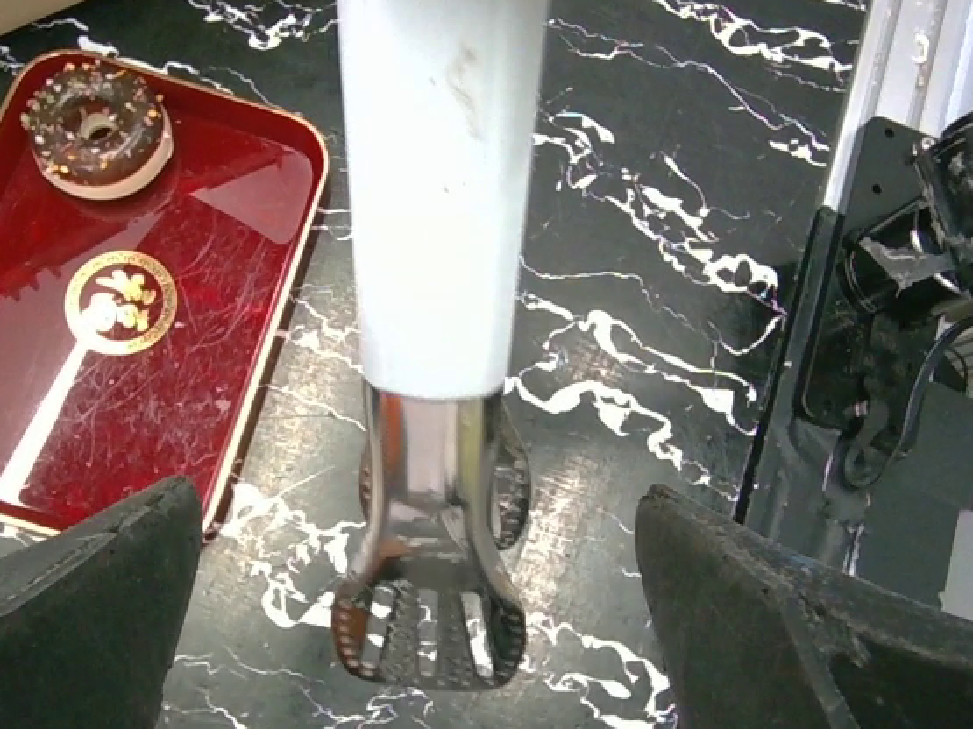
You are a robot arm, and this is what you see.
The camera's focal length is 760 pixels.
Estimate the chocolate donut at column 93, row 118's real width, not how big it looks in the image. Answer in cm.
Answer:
6.8
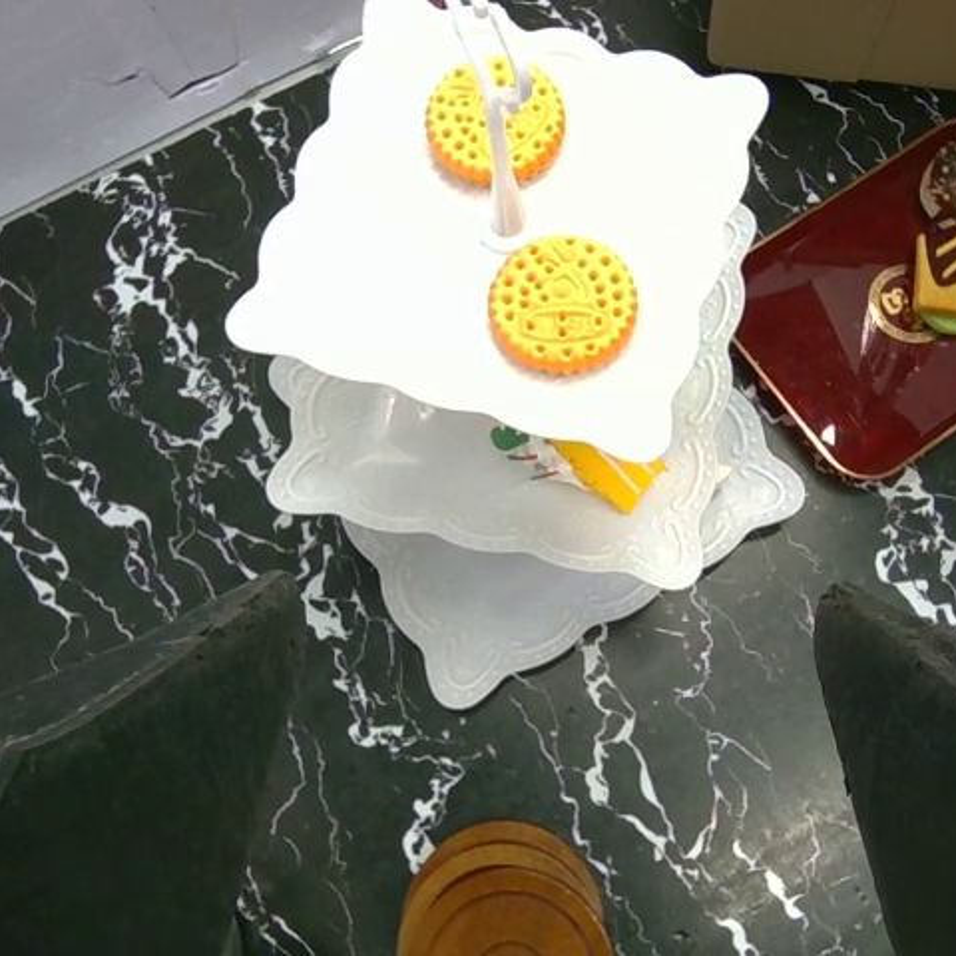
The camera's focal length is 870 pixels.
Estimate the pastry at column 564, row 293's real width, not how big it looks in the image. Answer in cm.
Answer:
4.7
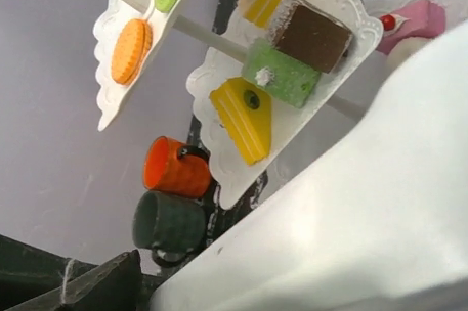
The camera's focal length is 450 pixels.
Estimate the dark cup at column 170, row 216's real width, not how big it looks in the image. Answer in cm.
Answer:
11.6
